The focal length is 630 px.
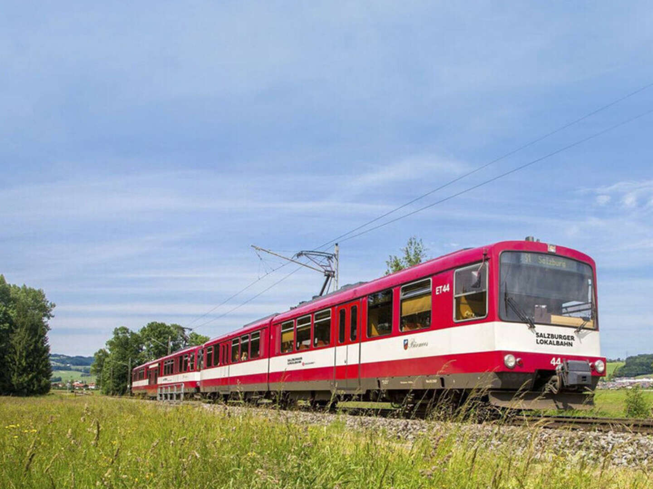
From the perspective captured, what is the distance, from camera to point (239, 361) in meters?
24.2

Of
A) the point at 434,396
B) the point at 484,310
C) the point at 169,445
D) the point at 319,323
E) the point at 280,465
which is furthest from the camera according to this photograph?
the point at 319,323

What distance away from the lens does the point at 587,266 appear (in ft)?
40.2

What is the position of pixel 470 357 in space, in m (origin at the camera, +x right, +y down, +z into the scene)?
(2.48, 1.94, 10.87)

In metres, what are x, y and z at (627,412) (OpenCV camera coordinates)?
(8.09, 4.52, 17.02)

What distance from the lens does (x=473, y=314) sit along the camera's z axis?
11078 mm

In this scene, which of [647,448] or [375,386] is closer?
[647,448]

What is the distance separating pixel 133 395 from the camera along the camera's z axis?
5844cm

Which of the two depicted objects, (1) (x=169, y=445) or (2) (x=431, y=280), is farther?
(2) (x=431, y=280)

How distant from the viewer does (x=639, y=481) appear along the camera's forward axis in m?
4.88

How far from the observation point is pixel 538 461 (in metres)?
4.88

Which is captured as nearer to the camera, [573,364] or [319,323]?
[573,364]

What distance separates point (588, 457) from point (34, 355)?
72816mm

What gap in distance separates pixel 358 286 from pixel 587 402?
603cm

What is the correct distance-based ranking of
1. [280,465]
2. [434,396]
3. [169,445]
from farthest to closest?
[434,396], [169,445], [280,465]

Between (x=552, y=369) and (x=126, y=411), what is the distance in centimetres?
810

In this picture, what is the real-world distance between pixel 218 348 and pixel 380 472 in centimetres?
2423

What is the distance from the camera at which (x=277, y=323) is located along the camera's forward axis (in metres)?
20.0

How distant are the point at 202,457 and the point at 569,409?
28.2 ft

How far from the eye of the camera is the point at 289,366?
1852 centimetres

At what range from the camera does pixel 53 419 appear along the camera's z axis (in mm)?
5312

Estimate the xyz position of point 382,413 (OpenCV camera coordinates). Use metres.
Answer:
(1.30, 3.94, 14.77)

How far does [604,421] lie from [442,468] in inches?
274
